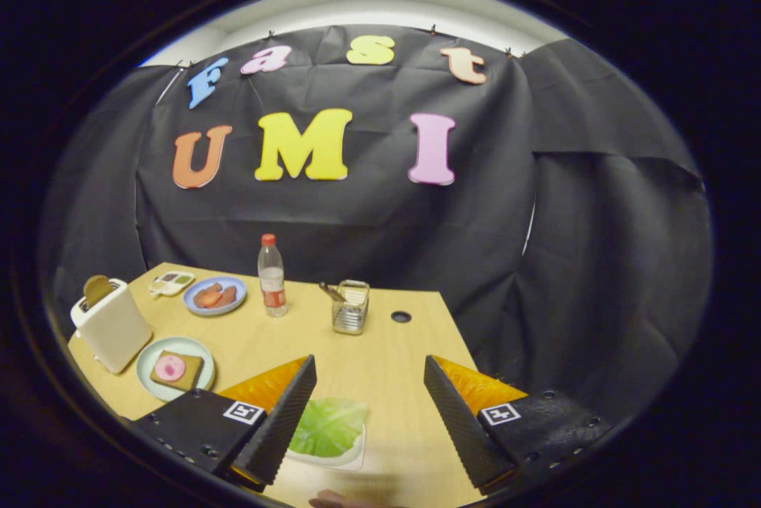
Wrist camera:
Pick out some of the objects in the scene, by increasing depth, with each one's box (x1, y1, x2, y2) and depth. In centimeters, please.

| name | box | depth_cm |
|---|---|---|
| plastic bottle | [258, 234, 287, 317] | 46.6 |
| metal wire basket | [332, 279, 369, 335] | 48.4 |
| brown meat piece | [193, 283, 222, 308] | 49.4 |
| colorful foam letter | [254, 109, 352, 181] | 66.4 |
| colorful foam letter | [408, 113, 456, 186] | 69.8 |

